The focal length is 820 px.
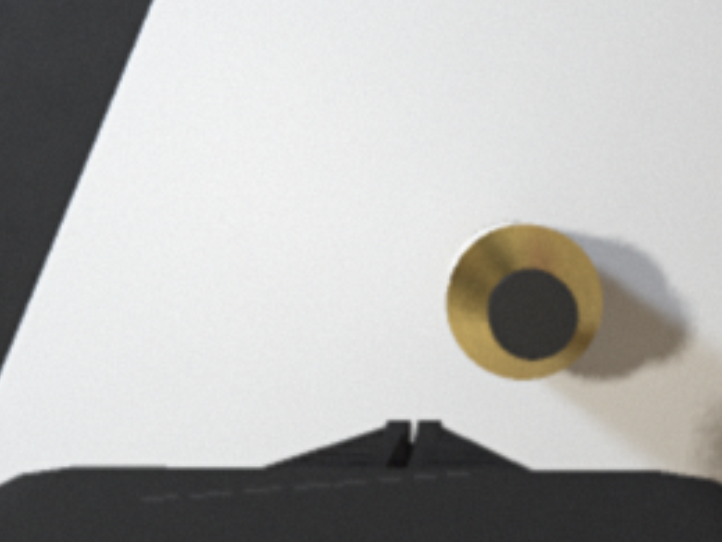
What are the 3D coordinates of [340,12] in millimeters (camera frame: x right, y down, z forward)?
(-8, -120, 390)

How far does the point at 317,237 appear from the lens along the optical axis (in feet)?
1.309

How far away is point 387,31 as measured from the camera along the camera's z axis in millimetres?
388

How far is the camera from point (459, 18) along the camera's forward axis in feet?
1.258

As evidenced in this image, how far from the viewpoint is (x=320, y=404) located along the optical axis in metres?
0.405

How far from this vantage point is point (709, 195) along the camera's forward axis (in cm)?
37.5

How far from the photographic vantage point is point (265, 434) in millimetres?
409

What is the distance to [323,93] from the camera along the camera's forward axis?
39.4cm

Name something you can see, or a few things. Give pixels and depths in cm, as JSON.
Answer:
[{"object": "bottle", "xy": [523, 301], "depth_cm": 26.4}]

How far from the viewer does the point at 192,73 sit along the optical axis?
0.400 metres
